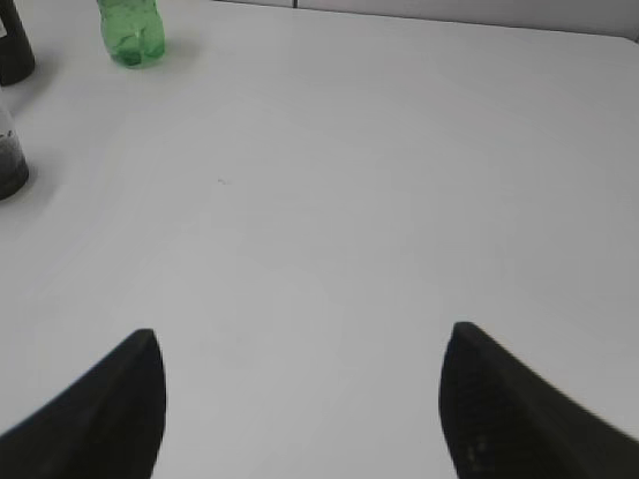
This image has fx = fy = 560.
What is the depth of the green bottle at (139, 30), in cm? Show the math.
Physical size ≈ 5.6 cm
Opposite edges: (103, 35), (162, 28)
Size in pixels = sqrt((162 - 103)^2 + (35 - 28)^2) = 59 px
Depth = focal length * physical size / size in pixels = 560 * 5.6 / 59 = 53.2 cm
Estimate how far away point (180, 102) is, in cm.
53.1
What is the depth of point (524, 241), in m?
0.432
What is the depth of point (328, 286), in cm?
39.9
